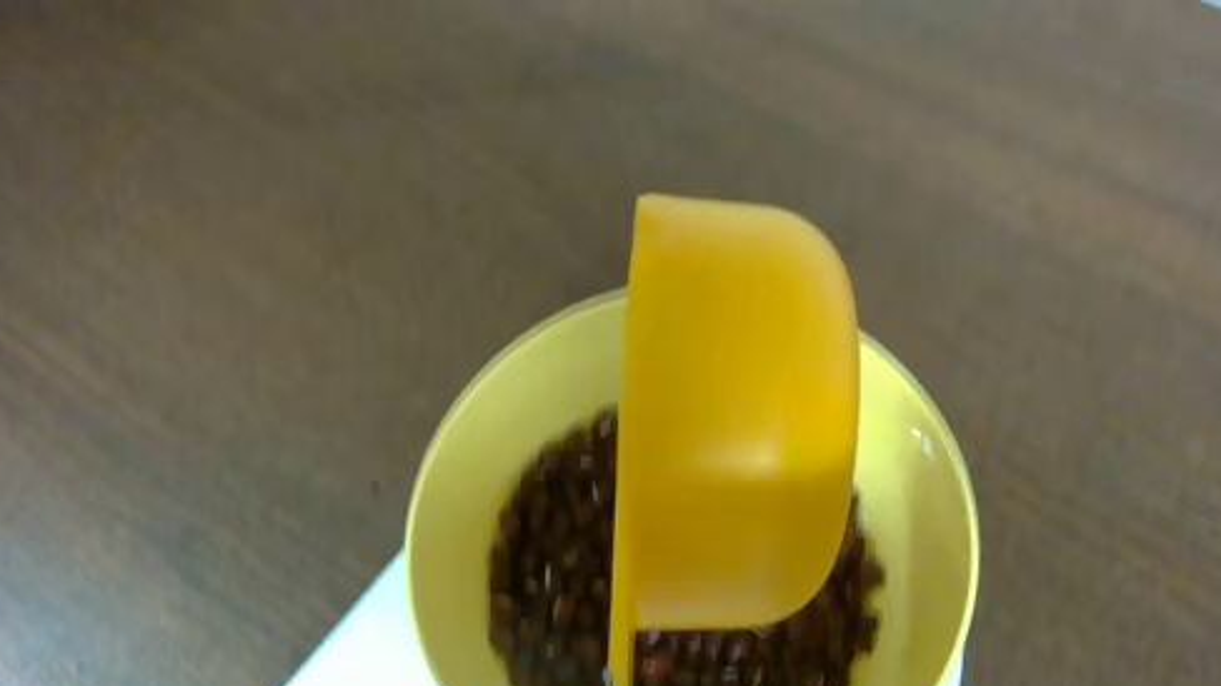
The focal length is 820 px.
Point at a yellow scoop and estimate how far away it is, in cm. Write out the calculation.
Pixel: (736, 409)
Endpoints: (619, 457), (851, 473)
Apparent size = √((851 - 619)² + (473 - 457)²) = 233 px
Real size ≈ 3.3 cm
Distance from the camera = focal length · real size / apparent size = 820 · 3.3 / 233 = 11.6 cm
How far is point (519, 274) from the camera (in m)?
0.308
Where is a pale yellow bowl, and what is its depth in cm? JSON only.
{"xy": [549, 379], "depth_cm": 20.1}
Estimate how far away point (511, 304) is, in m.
0.302
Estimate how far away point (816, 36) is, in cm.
34.4
